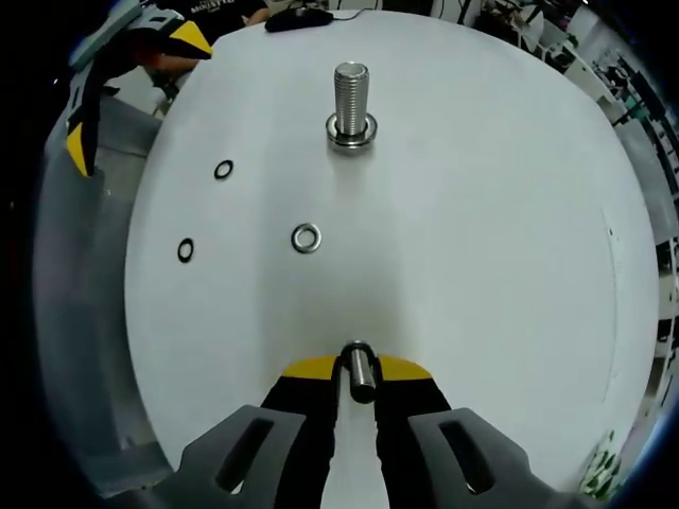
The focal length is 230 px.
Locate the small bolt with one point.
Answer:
(361, 373)

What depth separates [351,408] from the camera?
11.9cm

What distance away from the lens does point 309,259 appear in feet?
0.444

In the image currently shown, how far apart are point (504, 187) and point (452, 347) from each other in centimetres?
13.2

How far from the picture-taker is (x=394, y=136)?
0.151 m

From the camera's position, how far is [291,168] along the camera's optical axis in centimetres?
14.7

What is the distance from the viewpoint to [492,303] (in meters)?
0.129

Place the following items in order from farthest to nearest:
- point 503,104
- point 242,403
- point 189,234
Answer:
1. point 503,104
2. point 189,234
3. point 242,403

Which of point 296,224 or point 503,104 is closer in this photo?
point 296,224

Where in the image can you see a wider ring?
(350, 132)

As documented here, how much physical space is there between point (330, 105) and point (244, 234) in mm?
128

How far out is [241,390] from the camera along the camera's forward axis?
0.395 feet

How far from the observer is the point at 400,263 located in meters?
0.134

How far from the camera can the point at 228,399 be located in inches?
4.68

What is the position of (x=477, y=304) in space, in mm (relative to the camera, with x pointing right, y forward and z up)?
(86, 129, -30)

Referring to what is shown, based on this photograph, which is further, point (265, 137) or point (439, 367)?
point (265, 137)

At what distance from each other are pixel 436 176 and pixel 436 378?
13.7 cm

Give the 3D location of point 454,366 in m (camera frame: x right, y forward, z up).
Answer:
(0.070, 0.123, -0.069)

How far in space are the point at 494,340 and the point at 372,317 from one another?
0.296 ft
